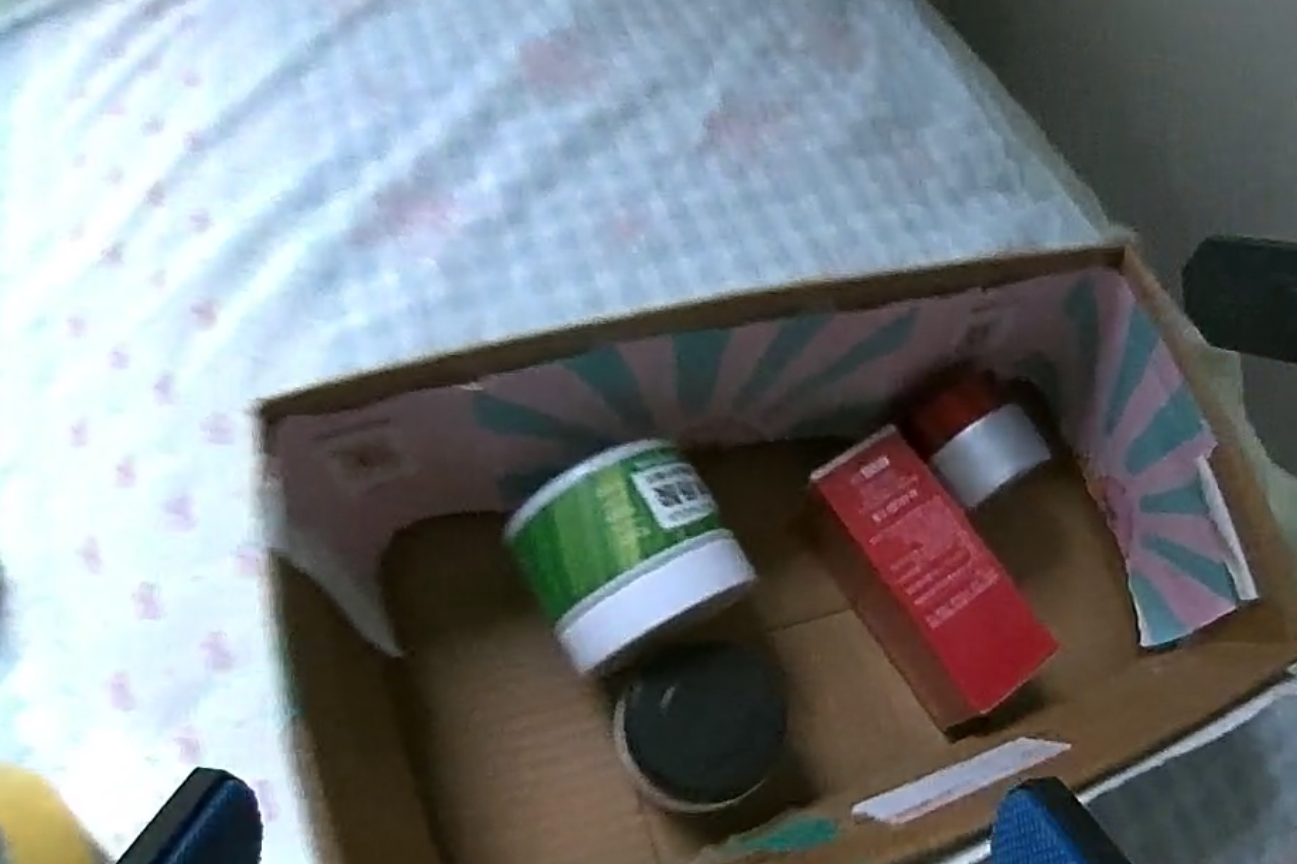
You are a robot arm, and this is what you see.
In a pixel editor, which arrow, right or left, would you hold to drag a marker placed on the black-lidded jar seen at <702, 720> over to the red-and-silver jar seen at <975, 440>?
right
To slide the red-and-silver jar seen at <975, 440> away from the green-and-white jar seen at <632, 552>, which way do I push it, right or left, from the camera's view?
right
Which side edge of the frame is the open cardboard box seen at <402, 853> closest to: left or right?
left
